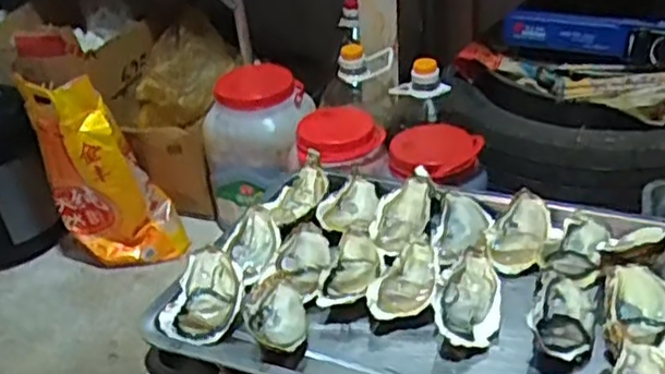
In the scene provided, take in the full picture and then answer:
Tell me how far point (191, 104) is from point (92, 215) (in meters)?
0.303

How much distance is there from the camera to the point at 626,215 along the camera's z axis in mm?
648

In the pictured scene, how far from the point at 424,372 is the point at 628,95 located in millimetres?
940

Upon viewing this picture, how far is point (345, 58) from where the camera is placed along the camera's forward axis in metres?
1.400

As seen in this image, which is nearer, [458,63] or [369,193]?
[369,193]

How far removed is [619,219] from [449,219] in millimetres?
149

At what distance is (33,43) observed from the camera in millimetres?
1468

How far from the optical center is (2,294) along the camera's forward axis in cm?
139.4

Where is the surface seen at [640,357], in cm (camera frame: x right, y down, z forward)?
(20.2, 11.2, 47.8)

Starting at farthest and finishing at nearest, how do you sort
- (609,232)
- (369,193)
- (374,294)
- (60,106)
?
(60,106) → (369,193) → (609,232) → (374,294)

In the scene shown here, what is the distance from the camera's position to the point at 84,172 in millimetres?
1305

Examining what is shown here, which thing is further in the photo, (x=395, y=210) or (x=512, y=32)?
(x=512, y=32)

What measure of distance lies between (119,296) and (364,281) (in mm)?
872

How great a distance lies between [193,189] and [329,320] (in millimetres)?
991

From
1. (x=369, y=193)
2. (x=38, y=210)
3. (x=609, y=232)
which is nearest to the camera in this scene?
(x=609, y=232)

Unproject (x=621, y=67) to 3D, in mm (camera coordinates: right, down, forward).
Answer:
(525, -217, 1339)

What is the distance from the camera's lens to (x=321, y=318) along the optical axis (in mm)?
582

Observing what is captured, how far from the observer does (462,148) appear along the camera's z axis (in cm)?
120.8

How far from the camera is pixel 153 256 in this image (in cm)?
144.4

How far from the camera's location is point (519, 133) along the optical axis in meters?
1.436

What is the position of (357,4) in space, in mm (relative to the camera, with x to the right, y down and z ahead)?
(51, -379, 1547)

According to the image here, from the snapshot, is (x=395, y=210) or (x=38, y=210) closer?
(x=395, y=210)

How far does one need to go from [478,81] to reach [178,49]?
25.49 inches
